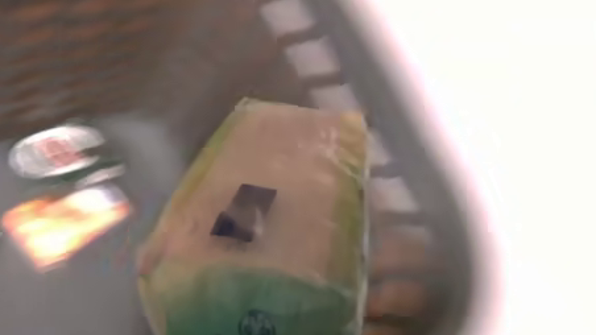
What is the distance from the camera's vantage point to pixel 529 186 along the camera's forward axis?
1.712ft

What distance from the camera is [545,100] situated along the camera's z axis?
0.483 meters

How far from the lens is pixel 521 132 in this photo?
0.508 metres

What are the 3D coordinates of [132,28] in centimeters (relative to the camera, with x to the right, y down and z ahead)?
(-12.2, -10.2, 30.5)

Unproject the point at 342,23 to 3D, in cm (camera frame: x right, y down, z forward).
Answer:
(2.6, -8.8, 26.5)

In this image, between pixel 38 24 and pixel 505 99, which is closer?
pixel 38 24

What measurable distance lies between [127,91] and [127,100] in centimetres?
1.5

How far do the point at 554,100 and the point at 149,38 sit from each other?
41.7 centimetres

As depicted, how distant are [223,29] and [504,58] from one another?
33.3 cm

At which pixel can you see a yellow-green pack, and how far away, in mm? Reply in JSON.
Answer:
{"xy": [263, 268], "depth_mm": 59}

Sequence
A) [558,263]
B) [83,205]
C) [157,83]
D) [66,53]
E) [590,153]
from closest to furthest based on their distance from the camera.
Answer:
[66,53], [83,205], [157,83], [590,153], [558,263]

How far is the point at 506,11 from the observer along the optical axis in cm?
48.1

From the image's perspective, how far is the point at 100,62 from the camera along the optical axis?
12.68 inches

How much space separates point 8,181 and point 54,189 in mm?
43

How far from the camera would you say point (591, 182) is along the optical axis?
482 millimetres

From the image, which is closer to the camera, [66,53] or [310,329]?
[310,329]

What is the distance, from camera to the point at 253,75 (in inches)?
12.68

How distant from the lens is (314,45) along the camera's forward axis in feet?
0.923
